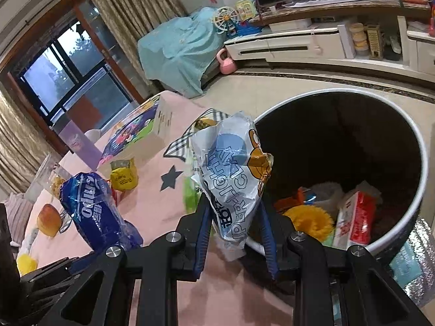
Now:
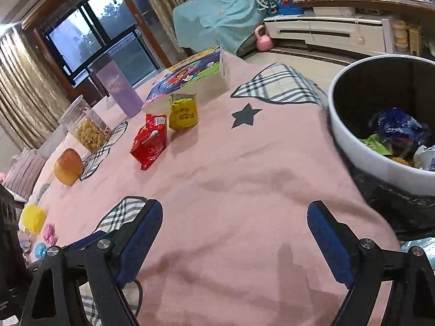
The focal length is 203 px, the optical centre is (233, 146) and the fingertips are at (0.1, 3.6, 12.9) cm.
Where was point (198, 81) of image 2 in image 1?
[136, 143]
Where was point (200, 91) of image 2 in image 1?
[137, 154]
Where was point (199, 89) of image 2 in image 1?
[136, 152]
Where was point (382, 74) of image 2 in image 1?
[306, 113]
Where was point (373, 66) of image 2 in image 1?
[296, 107]
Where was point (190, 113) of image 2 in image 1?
[128, 179]
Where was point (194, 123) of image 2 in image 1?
[134, 185]
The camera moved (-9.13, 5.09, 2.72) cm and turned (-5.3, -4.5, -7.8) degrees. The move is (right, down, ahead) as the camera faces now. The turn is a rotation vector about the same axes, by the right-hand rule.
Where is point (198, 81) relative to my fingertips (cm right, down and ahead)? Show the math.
In image 1: (136, 143)
Lens distortion: too large to triangulate
Estimated depth ≈ 34.3 cm
Right of the camera ≈ -6.1 cm
Down from the camera ≈ -11.6 cm
Offset = (right, down, depth) - fingertips = (-6.1, -11.6, 34.3) - (0.1, 3.6, 12.9) = (-6.2, -15.2, 21.4) cm
Is that point where the fingertips would close? no
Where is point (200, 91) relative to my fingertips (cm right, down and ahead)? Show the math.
In image 1: (137, 154)
Lens distortion: too large to triangulate
Estimated depth ≈ 35.1 cm
Right of the camera ≈ -5.9 cm
Down from the camera ≈ -9.9 cm
Offset = (right, down, depth) - fingertips = (-5.9, -9.9, 35.1) - (0.1, 3.6, 12.9) = (-6.0, -13.5, 22.2) cm
Is that point where the fingertips would close? no
